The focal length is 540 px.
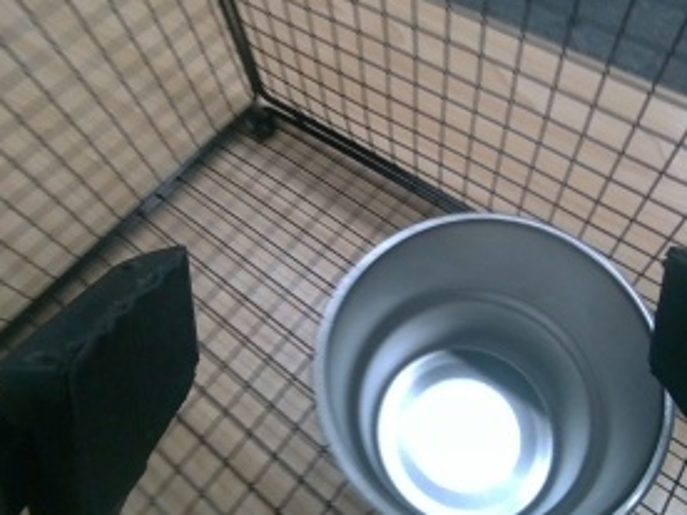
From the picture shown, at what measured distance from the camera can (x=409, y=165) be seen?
0.837ft

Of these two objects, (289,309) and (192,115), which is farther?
(192,115)

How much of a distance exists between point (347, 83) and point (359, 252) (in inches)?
4.17

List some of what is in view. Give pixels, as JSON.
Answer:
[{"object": "shiny metal cup", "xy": [496, 429]}, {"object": "black wire basket", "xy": [36, 130]}]

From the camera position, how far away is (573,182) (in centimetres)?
24.3

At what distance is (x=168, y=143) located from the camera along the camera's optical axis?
11.37 inches

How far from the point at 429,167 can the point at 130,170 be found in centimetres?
15.3

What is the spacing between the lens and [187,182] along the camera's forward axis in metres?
0.273

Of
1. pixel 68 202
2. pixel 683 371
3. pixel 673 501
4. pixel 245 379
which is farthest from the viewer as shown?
pixel 68 202

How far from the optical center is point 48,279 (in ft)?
0.848

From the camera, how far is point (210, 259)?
0.820ft

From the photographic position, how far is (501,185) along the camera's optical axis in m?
0.247

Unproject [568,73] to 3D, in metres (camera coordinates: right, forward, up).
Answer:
(0.119, 0.276, 0.097)

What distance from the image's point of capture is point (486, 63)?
0.286 m

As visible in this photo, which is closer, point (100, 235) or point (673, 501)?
point (673, 501)

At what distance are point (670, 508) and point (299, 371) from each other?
0.139 meters

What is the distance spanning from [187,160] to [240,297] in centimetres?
8.1

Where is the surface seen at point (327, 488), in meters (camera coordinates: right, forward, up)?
(-0.006, 0.198, -0.084)
